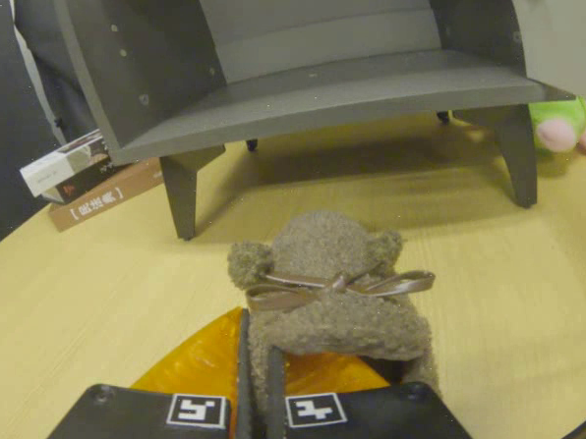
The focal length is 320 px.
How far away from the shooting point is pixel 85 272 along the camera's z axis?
296 mm

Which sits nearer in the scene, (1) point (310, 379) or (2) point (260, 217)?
(1) point (310, 379)

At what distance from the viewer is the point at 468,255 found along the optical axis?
8.22 inches

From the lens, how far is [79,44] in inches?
6.67

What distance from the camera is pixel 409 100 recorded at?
16.9 centimetres

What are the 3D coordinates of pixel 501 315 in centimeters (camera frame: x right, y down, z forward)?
(13.4, 7.4, 15.8)

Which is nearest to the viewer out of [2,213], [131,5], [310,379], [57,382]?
[310,379]

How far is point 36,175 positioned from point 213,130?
384 mm

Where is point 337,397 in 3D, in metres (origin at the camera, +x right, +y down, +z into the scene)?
(0.014, 0.055, 0.071)

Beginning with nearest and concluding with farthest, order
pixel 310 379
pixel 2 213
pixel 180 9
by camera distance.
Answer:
pixel 310 379
pixel 180 9
pixel 2 213

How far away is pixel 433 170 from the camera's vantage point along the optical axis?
1.041 ft

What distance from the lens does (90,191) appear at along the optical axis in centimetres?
44.6

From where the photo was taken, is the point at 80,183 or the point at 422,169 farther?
the point at 80,183

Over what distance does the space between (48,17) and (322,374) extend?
1130 mm

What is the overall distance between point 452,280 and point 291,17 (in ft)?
1.426

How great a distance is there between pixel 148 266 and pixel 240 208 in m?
0.123

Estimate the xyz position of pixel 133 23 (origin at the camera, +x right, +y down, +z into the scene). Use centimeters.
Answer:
(-15.7, -22.7, 22.9)

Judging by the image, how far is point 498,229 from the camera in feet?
0.723

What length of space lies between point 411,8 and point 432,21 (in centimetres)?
3.8

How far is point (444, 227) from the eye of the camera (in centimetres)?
24.1

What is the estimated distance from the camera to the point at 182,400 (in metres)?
0.066

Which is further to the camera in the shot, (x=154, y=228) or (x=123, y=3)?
(x=154, y=228)

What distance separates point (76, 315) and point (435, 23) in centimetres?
61.5
